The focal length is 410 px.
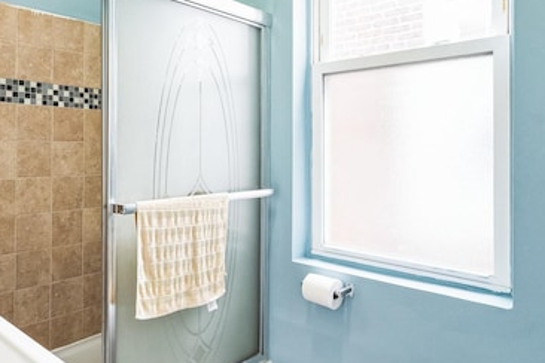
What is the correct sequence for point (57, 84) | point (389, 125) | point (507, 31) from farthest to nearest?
point (57, 84) → point (389, 125) → point (507, 31)

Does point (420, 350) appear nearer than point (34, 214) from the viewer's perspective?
Yes

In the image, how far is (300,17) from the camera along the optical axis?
171 cm

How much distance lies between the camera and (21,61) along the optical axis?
1.74 metres

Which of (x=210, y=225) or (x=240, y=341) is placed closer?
(x=210, y=225)

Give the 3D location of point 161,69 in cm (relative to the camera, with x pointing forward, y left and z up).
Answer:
(128, 37, 37)

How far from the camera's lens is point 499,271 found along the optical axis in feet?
4.70

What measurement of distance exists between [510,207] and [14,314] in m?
2.05

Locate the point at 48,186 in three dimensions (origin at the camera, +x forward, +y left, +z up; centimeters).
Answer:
(190, 113, -3)

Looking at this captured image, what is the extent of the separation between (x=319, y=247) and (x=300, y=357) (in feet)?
1.46

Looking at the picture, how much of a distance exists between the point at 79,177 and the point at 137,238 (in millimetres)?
1039

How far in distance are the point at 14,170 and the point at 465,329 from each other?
189 cm

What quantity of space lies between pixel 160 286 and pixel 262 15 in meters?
1.17

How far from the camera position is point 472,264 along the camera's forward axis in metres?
1.50

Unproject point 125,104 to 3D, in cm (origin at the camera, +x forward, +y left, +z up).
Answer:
(117, 45, 23)

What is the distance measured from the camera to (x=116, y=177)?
1155 mm

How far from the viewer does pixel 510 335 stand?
138cm

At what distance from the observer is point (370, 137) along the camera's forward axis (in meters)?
1.65

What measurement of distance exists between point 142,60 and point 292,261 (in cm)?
102

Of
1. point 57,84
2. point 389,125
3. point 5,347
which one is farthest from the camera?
point 57,84

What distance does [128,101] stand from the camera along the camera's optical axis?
3.85 ft

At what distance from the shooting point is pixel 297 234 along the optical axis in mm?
1771

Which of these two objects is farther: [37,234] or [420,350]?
[37,234]
